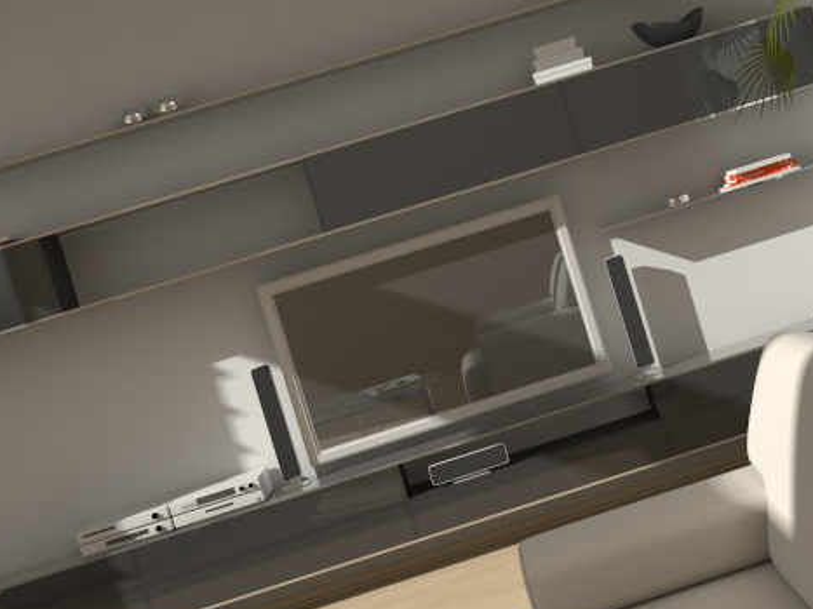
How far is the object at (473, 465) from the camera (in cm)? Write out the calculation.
Edge pixels: (429, 479), (509, 453)
Physical size ≈ 31.7 cm
Size in the image = sqrt((509 - 429)^2 + (479 - 453)^2) = 84 px
Focal length ≈ 1540 px
Distance = focal length * physical size / size in the image = 1540 * 31.7 / 84 = 581.2 cm
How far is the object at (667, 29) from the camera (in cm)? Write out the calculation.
Edge pixels: (632, 32), (703, 14)
Physical size ≈ 28.5 cm
Size in the image = sqrt((703 - 632)^2 + (32 - 14)^2) = 73 px
Distance = focal length * physical size / size in the image = 1540 * 28.5 / 73 = 601.2 cm
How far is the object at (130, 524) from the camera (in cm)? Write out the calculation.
Edge pixels: (78, 544), (171, 513)
Physical size ≈ 37.2 cm
Size in the image = sqrt((171 - 78)^2 + (544 - 513)^2) = 98 px
Distance = focal length * physical size / size in the image = 1540 * 37.2 / 98 = 584.6 cm
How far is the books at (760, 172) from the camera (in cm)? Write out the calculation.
Edge pixels: (723, 181), (795, 161)
Physical size ≈ 29.5 cm
Size in the image = sqrt((795 - 723)^2 + (181 - 161)^2) = 75 px
Distance = focal length * physical size / size in the image = 1540 * 29.5 / 75 = 605.7 cm
